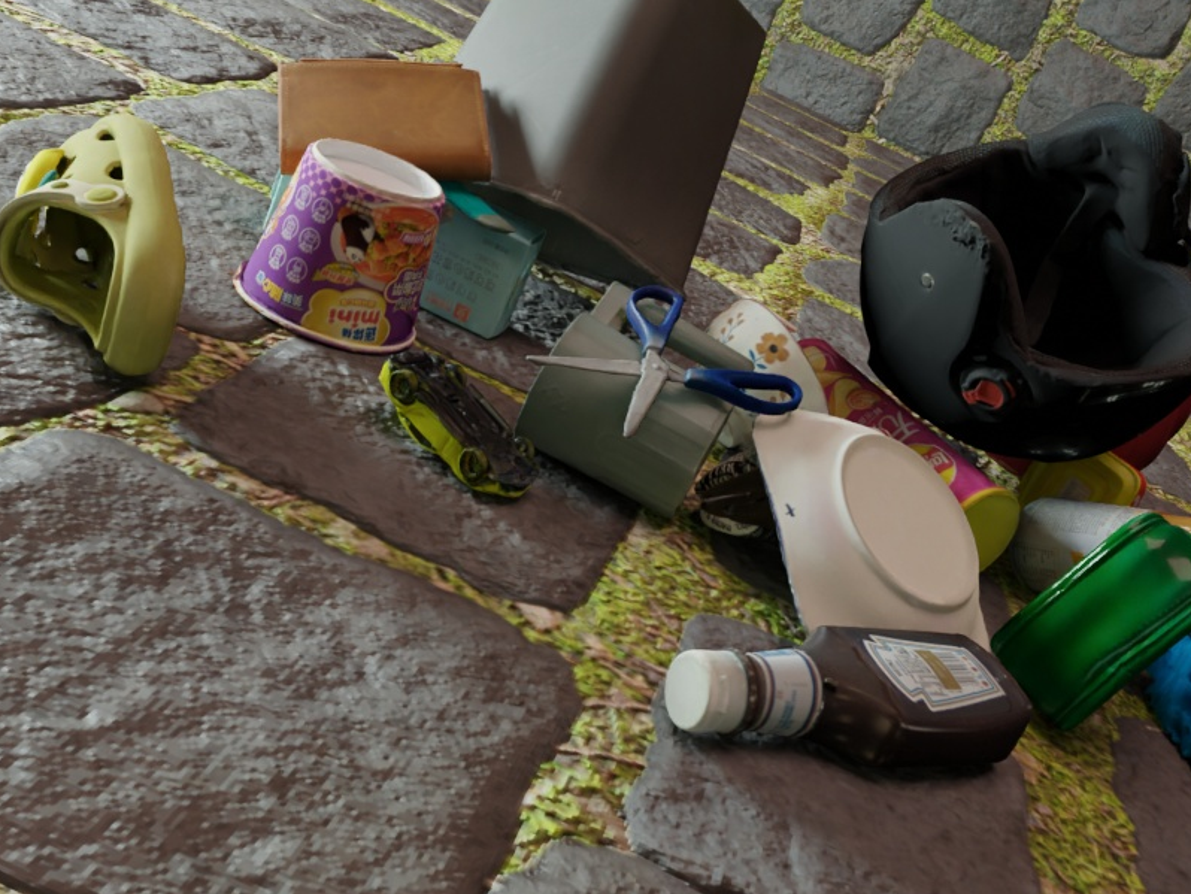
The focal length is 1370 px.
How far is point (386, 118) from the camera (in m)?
0.878
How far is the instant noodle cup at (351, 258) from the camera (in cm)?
82.6
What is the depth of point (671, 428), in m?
0.759
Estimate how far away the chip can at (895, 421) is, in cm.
95.4
